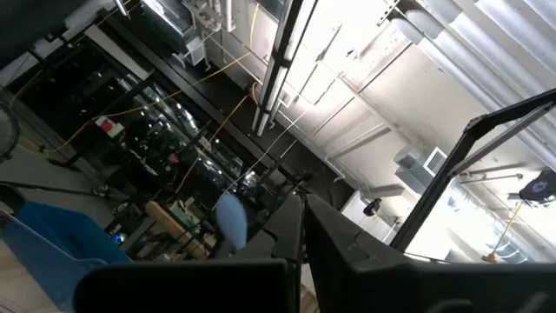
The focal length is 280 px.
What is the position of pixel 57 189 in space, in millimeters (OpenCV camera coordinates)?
(-2475, 332, 3101)

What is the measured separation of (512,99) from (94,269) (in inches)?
85.73

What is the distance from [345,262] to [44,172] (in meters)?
4.151

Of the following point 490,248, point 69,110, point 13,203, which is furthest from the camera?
point 69,110

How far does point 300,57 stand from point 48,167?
3.376 meters

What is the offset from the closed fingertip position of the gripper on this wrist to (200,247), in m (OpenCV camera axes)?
(-0.546, 0.574, 1.781)

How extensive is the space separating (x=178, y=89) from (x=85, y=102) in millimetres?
1423

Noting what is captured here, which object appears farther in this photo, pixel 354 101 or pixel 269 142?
pixel 269 142

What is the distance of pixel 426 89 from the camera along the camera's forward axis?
8.899 ft

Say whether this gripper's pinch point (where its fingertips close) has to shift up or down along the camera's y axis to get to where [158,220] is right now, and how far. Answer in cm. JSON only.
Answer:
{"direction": "down", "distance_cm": 40.1}

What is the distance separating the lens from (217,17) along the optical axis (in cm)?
365.6

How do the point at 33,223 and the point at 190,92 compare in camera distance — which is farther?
the point at 190,92

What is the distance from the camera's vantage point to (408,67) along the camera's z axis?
265.4cm

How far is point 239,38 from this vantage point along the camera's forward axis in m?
4.125

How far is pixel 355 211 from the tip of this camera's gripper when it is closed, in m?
5.445

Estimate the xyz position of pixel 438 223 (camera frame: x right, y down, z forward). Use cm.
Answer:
(208.3, 84.9, 367.2)

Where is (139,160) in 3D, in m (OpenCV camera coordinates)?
(-2.135, 0.017, 4.259)

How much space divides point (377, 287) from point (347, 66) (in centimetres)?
340.5

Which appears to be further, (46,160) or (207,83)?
(207,83)

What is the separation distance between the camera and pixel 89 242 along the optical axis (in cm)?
66.9

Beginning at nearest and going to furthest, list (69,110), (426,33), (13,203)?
(13,203) → (426,33) → (69,110)

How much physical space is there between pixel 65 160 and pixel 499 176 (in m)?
5.450

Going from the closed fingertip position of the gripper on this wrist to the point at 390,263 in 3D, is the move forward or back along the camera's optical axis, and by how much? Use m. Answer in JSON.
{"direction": "back", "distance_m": 0.052}

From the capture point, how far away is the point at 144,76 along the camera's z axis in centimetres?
479.9

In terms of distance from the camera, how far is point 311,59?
3451 mm

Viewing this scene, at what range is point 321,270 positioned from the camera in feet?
0.263

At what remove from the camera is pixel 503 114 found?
2.691 ft
